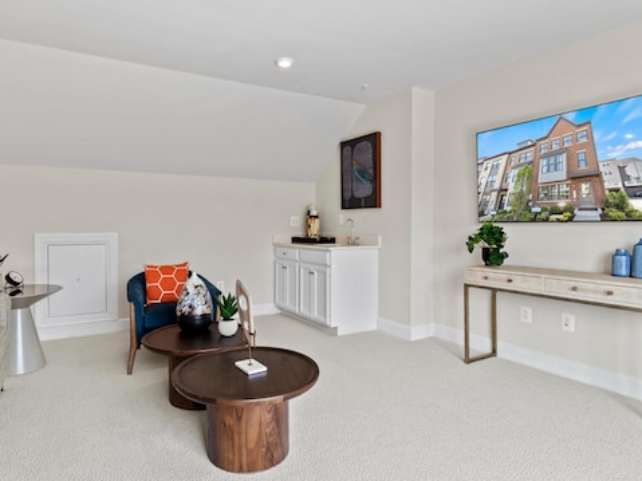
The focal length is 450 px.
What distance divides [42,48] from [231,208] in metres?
2.45

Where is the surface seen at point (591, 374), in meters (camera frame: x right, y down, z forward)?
(1.81, 0.90, 3.14)

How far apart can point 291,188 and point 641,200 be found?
11.5 feet

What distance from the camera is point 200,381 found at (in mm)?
2065

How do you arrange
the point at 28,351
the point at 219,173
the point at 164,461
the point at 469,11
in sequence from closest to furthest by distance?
the point at 164,461
the point at 469,11
the point at 28,351
the point at 219,173

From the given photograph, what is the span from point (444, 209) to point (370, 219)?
0.79 m

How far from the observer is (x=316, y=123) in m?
4.73

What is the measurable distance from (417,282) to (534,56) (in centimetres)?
202

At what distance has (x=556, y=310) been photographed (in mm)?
3337

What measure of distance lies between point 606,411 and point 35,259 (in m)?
4.53

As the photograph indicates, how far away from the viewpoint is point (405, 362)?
3560 millimetres

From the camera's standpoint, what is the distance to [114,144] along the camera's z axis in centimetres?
408

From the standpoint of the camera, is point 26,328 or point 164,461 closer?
point 164,461

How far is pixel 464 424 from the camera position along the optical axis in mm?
2486

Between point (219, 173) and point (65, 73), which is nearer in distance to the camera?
point (65, 73)

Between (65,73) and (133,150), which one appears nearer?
(65,73)

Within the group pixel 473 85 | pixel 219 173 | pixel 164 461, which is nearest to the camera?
pixel 164 461

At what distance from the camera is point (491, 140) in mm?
3685

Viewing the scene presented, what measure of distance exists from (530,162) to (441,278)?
4.22 ft

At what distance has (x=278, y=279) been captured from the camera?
5276mm

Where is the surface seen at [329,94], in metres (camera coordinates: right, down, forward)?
(0.07, -1.39, 4.30)

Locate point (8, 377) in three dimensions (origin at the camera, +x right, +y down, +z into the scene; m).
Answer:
(-2.19, 0.96, 3.01)

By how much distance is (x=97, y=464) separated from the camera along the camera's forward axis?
197cm
